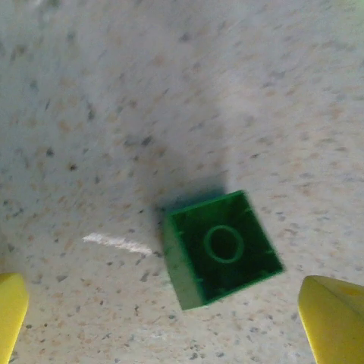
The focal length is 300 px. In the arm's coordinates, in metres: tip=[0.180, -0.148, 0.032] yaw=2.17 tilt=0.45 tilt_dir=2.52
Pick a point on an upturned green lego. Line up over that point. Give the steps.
Upturned green lego: pixel (222, 246)
Where the gripper would land: (138, 255)
Offset right in the image ≈ 0.026 m
Offset up in the image ≈ 0.006 m
Image right, in the arm's axes = (cos(yaw), sin(yaw)) = (cos(2.17), sin(2.17)) = (-0.564, 0.826)
Image up, in the arm's axes = (-sin(yaw), cos(yaw)) = (-0.826, -0.564)
Move = offset right × image right + offset up × image up = 0.026 × (-0.564, 0.826) + 0.006 × (-0.826, -0.564) = (-0.020, 0.018) m
Target = tip + move = (0.180, -0.148) + (-0.020, 0.018) = (0.160, -0.130) m
Length of the move = √((-0.020)² + 0.018²) = 0.027 m
Lined up already (within 0.02 m)? 0.027 ≥ 0.02, so no
